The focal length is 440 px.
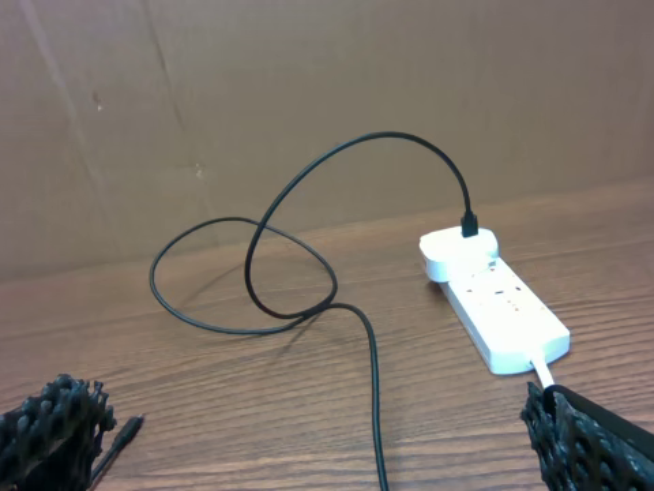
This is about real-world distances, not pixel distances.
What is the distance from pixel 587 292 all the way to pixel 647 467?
386 millimetres

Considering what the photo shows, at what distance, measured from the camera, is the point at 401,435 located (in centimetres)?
30.1

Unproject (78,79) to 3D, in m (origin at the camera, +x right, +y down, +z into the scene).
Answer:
(-0.311, -0.207, 0.546)

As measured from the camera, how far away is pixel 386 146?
1.916 feet

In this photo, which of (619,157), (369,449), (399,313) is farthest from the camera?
(619,157)

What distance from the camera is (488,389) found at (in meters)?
0.32

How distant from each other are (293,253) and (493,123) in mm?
308

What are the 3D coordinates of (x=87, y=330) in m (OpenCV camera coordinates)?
(-0.270, 0.096, 0.494)

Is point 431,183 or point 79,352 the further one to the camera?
point 431,183

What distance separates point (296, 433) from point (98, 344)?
268 mm

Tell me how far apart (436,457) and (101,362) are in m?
0.33

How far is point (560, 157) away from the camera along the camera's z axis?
59.0 cm

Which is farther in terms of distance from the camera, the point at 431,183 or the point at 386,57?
the point at 431,183

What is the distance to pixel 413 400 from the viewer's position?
32.5 cm

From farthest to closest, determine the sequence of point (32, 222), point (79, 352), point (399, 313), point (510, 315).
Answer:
point (32, 222)
point (79, 352)
point (399, 313)
point (510, 315)

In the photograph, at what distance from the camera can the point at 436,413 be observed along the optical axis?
1.023ft

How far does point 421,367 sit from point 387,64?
1.204 feet

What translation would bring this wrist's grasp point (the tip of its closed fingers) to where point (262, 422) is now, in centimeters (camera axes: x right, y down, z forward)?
(-4.7, 9.8, 23.6)

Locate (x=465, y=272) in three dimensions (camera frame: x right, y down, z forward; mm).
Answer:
(128, 25, 411)

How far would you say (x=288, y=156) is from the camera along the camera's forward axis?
0.59 m

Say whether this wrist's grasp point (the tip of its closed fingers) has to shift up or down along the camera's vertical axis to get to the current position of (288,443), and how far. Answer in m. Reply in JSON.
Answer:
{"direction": "down", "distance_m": 0.105}

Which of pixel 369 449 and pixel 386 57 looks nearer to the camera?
pixel 369 449

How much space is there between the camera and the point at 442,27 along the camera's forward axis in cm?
52.0

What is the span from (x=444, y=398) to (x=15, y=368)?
0.43m

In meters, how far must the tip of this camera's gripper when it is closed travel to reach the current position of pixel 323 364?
0.29

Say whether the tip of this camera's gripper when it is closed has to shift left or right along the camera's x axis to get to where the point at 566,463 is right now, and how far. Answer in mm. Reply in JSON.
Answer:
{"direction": "right", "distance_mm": 47}

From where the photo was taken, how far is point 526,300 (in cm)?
36.8
